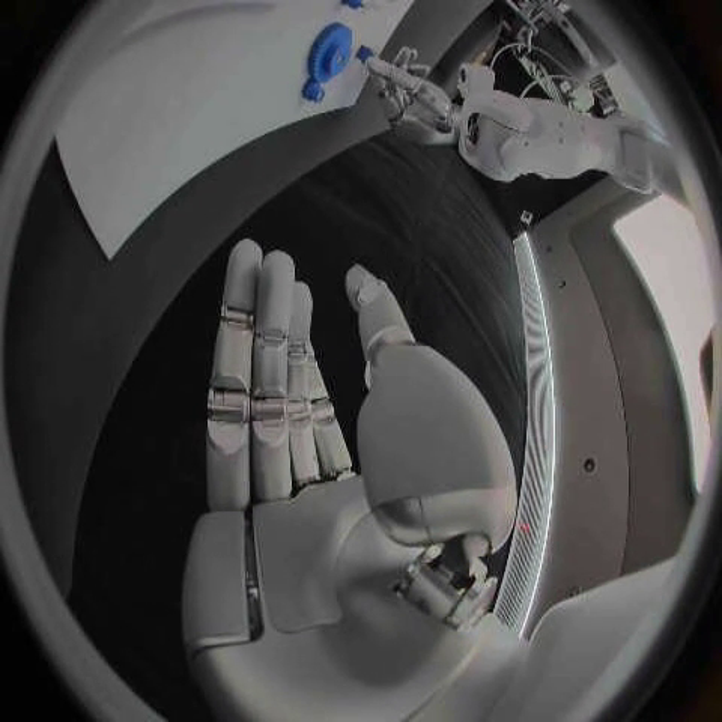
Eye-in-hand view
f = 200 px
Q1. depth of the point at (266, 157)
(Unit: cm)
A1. It's about 20.3 cm away.

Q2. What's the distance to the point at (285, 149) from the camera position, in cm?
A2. It's roughly 22.2 cm from the lens.

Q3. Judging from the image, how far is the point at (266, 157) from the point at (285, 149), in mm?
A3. Roughly 37 mm in a straight line.

